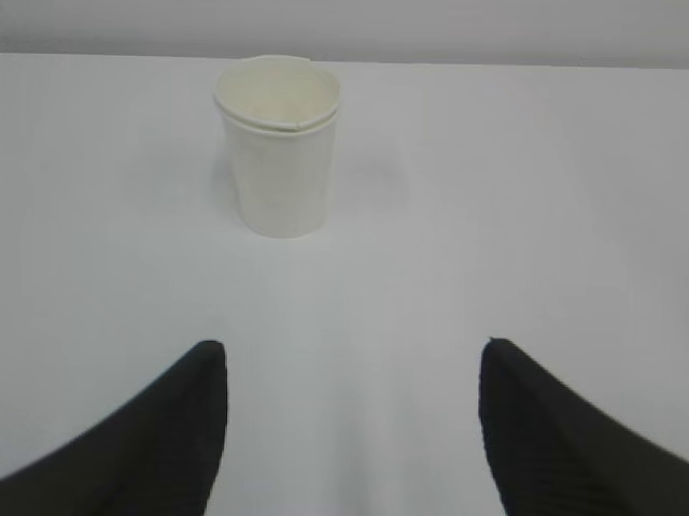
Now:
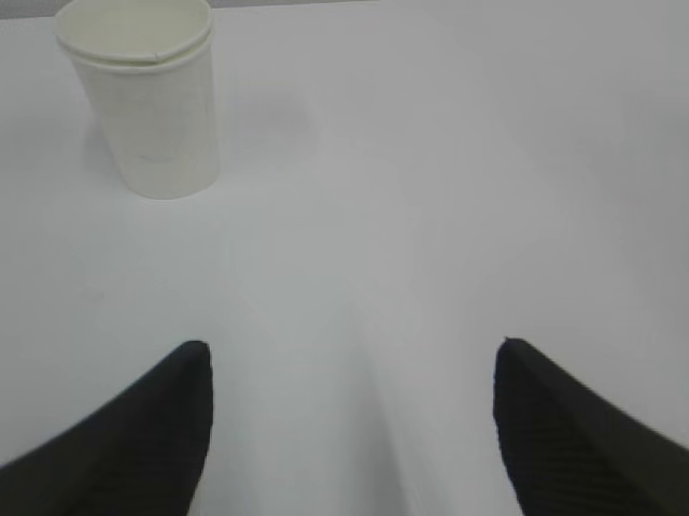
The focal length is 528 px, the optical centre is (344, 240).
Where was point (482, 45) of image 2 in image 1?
[574, 124]
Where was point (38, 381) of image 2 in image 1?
hidden
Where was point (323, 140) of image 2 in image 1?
[416, 200]
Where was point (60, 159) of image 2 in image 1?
[188, 190]
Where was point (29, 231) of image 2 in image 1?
[160, 252]
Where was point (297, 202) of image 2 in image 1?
[388, 256]
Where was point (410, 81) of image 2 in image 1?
[501, 152]
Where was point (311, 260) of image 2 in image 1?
[397, 313]
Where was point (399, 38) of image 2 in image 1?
[494, 108]
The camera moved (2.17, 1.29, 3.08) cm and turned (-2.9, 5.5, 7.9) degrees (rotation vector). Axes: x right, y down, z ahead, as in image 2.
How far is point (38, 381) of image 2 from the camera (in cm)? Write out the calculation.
Same point in image 1: hidden, so can't triangulate
Depth by eye: about 21.0 cm
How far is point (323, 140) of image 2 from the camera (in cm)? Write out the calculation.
Same point in image 1: (416, 200)
Lens distortion: small
Corrected for the turn = (416, 200) rotated by (2.9, -5.5, -7.9) degrees = (357, 167)
Shift in x = 357 - 323 = 34 px
Pixels from centre = 357 - 344 = 13 px
Depth = (focal length * move right - pixels from centre * move ahead) / shift = (528 * 2.17 - 13 * 3.08) / 34 = (1145.76 - 40.04) / 34 = 1105.72 / 34 = 32.5 cm
